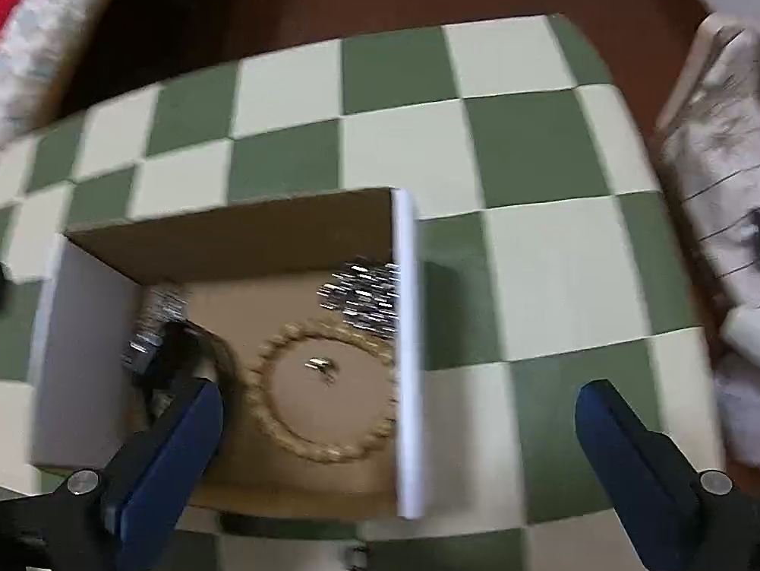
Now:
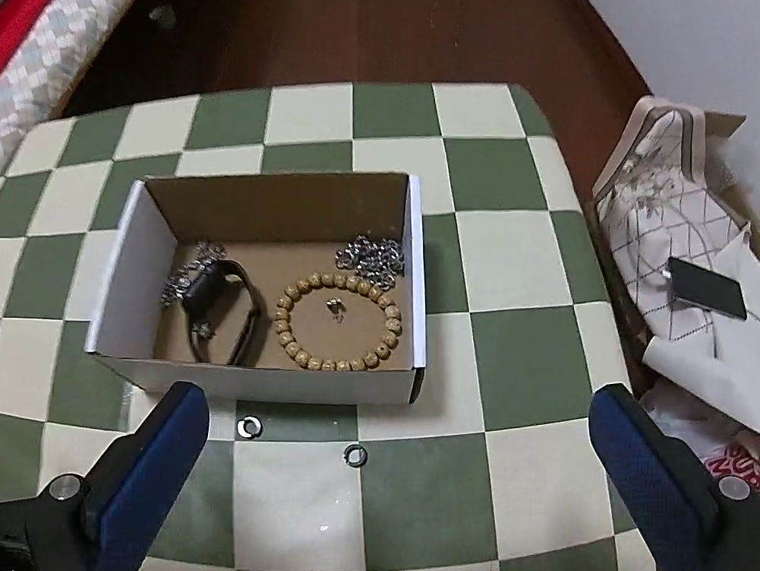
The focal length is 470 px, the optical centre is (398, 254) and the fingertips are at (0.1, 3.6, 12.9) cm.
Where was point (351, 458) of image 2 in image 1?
[355, 562]
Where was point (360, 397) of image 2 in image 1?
[353, 513]
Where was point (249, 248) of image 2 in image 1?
[219, 288]
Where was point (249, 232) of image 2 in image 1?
[216, 270]
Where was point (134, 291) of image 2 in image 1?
[81, 364]
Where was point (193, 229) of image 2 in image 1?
[151, 271]
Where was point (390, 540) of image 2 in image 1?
out of view
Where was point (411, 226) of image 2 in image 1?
[401, 260]
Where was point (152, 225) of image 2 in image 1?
[90, 284]
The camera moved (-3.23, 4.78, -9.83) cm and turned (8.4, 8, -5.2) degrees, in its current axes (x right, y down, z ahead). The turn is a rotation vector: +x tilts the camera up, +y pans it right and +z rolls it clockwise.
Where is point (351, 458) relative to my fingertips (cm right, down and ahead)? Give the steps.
Match in image 1: (355, 562)
Lens distortion: too large to triangulate
Estimated depth ≈ 25.9 cm
Right of the camera ≈ -2.8 cm
Down from the camera ≈ 12.1 cm
From the fingertips = (right, down, depth) - fingertips = (-2.8, 12.1, 25.9) - (0.1, 3.6, 12.9) = (-2.9, 8.5, 13.0) cm
Between the fingers? no
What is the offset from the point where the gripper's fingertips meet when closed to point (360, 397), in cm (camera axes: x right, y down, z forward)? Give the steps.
Match in image 1: (353, 513)
Lens distortion: too large to triangulate
Estimated depth ≈ 25.8 cm
Right of the camera ≈ -2.2 cm
Down from the camera ≈ 8.1 cm
From the fingertips = (right, down, depth) - fingertips = (-2.2, 8.1, 25.8) - (0.1, 3.6, 12.9) = (-2.3, 4.5, 12.9) cm
Between the fingers? no
